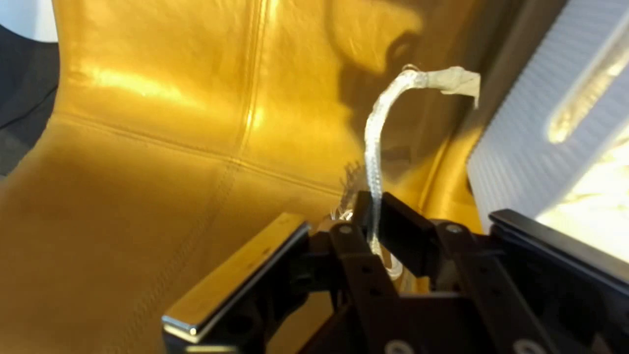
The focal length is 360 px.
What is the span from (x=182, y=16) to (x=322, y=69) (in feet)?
0.481

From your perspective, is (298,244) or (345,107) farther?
(345,107)

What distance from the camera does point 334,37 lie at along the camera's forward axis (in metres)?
0.337

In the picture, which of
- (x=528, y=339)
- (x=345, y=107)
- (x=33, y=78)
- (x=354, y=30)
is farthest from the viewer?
(x=33, y=78)

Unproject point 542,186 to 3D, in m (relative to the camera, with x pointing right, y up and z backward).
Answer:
(0.134, -0.005, -0.211)

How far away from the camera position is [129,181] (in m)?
0.369

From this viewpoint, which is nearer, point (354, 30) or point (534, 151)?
point (534, 151)

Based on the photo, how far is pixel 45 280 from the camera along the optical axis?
0.931ft

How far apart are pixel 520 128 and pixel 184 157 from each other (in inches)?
12.81

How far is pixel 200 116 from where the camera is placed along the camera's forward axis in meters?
0.395

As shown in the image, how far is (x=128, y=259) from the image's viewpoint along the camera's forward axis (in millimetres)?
309

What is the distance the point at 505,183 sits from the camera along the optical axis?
0.842 feet

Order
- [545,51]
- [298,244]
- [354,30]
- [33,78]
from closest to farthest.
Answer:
[298,244], [545,51], [354,30], [33,78]

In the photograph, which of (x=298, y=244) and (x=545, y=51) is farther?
(x=545, y=51)

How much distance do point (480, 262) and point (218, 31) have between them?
337mm

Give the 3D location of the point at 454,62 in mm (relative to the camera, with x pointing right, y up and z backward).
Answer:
(124, 102, -320)

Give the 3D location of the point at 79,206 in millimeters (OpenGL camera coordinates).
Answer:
(-219, -27, -338)

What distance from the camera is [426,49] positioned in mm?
321

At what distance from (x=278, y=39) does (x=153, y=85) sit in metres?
0.149

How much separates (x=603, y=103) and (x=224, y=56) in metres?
0.312

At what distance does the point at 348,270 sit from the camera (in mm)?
97

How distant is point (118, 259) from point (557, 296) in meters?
0.315

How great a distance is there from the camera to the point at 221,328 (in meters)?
0.084
